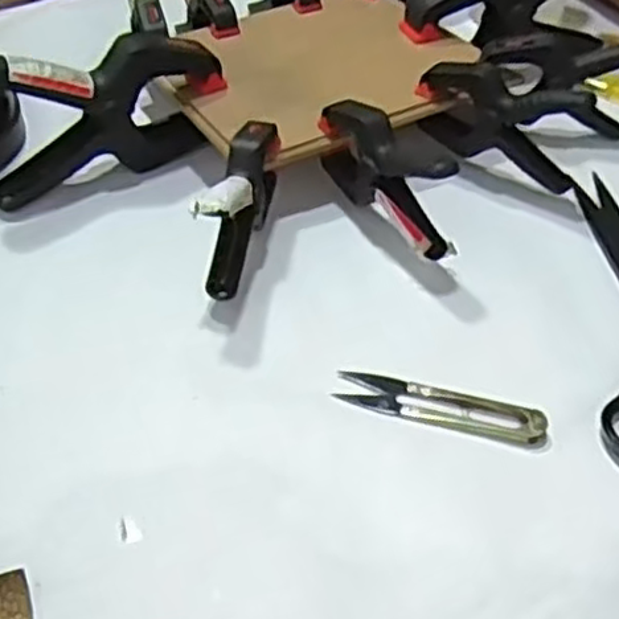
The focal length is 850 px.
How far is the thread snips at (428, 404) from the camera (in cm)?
42.9
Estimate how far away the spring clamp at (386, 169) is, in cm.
50.7
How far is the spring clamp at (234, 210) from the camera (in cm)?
48.9
